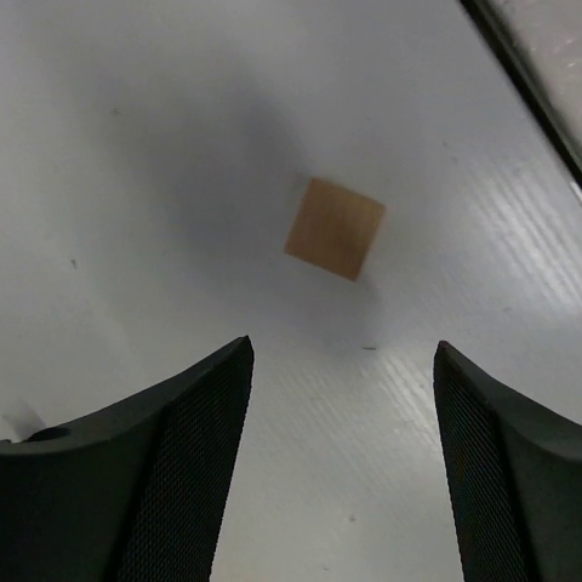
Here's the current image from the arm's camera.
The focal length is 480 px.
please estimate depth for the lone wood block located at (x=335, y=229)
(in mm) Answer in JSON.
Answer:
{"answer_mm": 203}
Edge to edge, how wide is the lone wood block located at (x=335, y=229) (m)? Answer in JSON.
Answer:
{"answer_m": 0.03}
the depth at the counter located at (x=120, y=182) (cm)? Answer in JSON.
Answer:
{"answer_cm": 20}
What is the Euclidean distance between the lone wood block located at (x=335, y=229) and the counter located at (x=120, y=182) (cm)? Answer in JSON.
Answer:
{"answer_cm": 9}
